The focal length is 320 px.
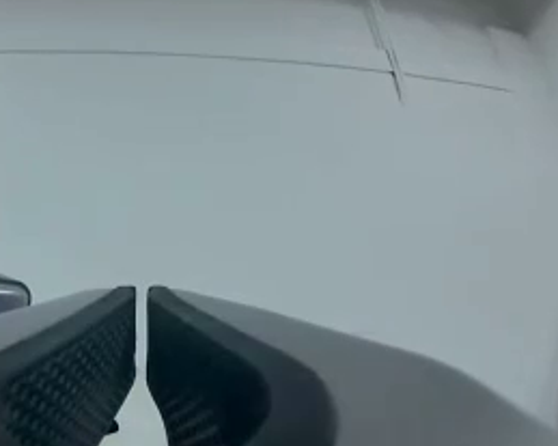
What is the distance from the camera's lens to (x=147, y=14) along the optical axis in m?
1.12

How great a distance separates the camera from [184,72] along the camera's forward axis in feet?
3.71

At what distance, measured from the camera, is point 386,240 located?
130.0 centimetres

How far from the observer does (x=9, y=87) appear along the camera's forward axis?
88.4 cm

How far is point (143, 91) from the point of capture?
3.506 feet

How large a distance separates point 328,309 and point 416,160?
2.272ft

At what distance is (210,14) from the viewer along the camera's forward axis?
3.983ft

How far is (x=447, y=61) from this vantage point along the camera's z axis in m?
1.58

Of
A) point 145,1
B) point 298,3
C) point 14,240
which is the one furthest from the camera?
point 298,3

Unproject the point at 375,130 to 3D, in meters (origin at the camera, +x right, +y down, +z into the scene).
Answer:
(0.407, -0.357, 1.356)

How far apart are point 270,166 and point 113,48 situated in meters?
0.79

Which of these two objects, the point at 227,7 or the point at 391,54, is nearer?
the point at 227,7

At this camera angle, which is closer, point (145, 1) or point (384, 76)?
point (145, 1)

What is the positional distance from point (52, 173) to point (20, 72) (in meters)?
0.49

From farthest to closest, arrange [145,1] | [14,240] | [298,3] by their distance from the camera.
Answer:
[298,3]
[145,1]
[14,240]

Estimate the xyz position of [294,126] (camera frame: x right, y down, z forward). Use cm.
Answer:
(6.9, -36.1, 124.4)

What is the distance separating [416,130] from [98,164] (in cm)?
130.5

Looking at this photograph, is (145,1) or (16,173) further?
(145,1)

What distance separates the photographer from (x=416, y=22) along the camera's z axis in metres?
1.58

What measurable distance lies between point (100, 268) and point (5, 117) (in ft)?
2.29

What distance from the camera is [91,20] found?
3.380ft

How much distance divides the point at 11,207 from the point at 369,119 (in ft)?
4.66

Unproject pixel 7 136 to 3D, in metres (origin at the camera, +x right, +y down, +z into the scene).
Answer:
(-0.971, -0.276, 0.871)
